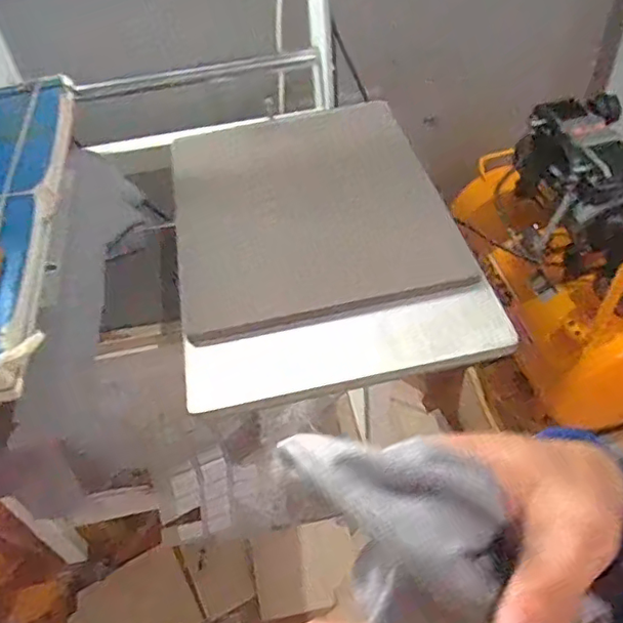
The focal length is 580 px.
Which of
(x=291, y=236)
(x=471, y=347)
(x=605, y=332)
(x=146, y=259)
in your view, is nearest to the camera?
(x=471, y=347)

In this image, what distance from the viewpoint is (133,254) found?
0.969 meters

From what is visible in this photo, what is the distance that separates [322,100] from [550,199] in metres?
0.524

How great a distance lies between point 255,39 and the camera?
1.210 m

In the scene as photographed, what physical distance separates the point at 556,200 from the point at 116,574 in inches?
52.87

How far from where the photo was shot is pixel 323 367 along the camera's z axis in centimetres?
73.7

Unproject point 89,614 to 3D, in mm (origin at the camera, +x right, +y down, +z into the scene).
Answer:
(-529, 722, 1394)

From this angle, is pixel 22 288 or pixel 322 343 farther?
pixel 322 343

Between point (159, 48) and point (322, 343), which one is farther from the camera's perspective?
point (159, 48)

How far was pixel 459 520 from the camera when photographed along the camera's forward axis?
204 mm

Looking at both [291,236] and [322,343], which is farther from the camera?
[291,236]

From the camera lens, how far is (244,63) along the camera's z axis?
4.067 feet

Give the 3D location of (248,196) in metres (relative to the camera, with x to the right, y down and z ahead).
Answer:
(-0.096, -0.175, 0.889)

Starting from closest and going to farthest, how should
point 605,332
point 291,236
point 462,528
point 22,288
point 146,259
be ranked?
point 462,528, point 22,288, point 291,236, point 146,259, point 605,332

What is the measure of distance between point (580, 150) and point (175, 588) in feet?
4.319

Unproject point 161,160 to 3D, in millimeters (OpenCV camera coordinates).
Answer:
(-285, -287, 1108)

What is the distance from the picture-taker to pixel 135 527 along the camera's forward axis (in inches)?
58.89

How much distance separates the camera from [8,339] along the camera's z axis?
0.582 meters

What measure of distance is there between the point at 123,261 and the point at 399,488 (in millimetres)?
838

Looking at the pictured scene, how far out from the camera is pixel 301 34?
1.191 metres

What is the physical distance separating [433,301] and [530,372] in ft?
2.284

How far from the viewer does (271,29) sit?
1.193m

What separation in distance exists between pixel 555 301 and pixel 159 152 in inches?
34.22
